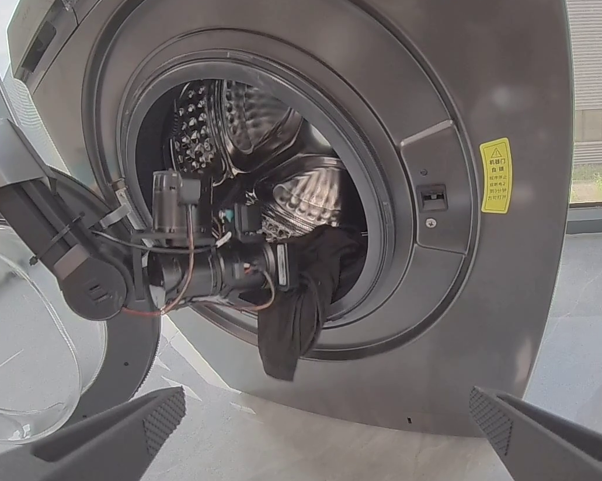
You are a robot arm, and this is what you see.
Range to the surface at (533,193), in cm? Roughly 17.3cm.
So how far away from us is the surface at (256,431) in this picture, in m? Roughly 0.585m.
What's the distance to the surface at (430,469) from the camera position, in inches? Roughly 16.1in.
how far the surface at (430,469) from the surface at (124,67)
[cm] Roughly 69.7cm.
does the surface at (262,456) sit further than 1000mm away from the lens No.
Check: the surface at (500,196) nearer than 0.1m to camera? No.
